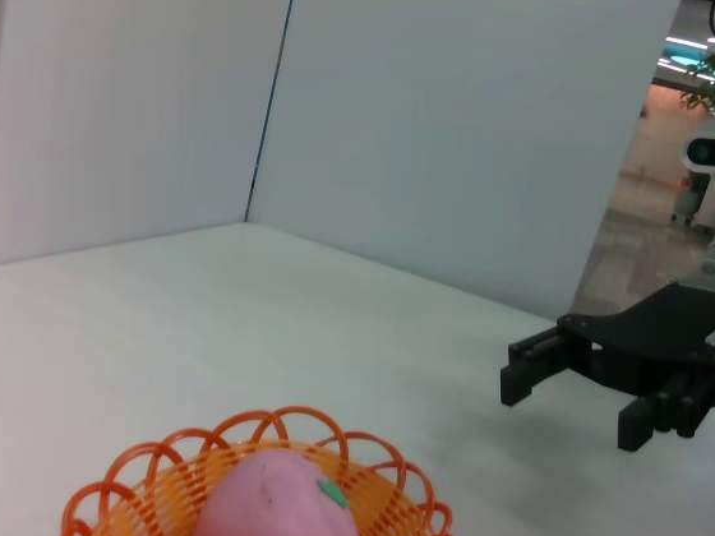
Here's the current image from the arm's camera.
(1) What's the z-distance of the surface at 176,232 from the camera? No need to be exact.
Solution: About 0.75 metres
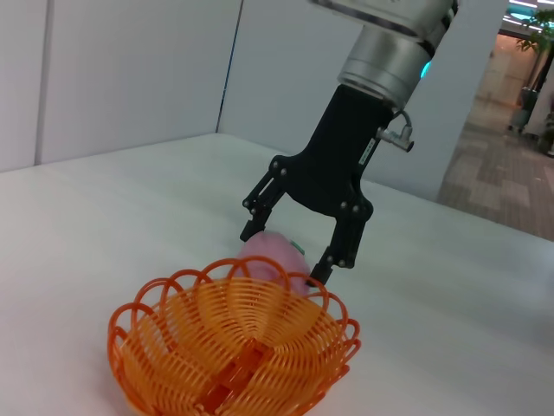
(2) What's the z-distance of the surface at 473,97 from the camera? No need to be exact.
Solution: About 0.74 metres
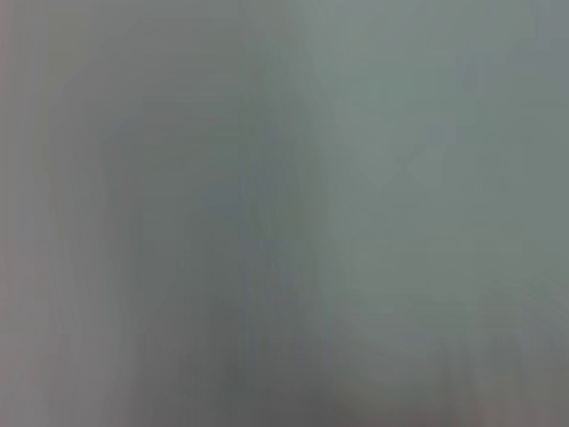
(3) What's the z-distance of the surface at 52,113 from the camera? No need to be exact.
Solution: About 0.24 metres
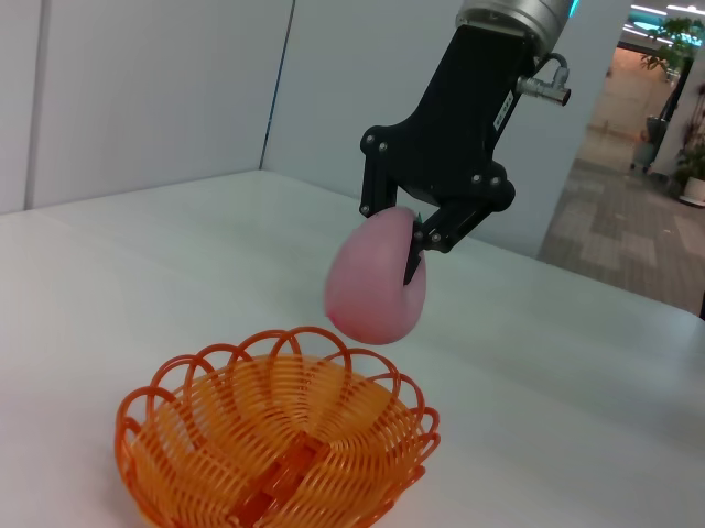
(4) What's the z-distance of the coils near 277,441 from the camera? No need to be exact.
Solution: About 0.32 metres
